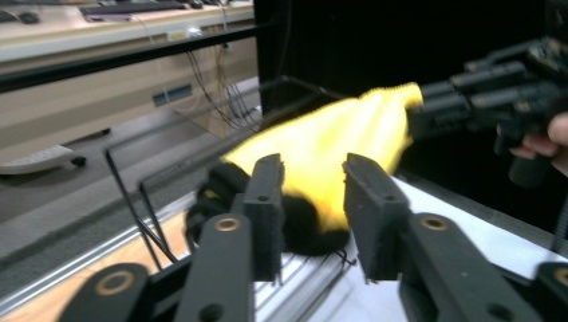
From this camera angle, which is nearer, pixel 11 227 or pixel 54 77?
pixel 54 77

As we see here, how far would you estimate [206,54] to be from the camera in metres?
1.485

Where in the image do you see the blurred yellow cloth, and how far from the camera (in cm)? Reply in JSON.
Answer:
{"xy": [335, 144], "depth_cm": 18.5}

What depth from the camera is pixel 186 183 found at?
1.511 m

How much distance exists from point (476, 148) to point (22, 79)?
1.564m

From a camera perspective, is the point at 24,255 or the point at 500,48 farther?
the point at 24,255

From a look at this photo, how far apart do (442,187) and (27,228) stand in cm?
188.5

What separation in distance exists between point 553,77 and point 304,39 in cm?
134.1

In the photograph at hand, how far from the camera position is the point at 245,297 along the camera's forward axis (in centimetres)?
4.7

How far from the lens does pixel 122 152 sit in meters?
1.679

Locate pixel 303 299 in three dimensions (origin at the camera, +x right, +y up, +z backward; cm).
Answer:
(2.6, -18.6, -39.0)

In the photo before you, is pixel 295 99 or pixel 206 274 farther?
pixel 295 99

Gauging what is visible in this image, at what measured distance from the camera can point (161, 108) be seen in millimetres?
1443

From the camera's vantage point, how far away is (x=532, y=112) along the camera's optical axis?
17.2cm

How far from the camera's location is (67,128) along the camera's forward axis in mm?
1185

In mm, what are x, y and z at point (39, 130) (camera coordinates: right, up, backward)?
(-950, 118, -1118)

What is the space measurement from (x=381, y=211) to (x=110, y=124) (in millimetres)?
1482

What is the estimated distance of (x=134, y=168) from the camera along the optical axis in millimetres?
1570
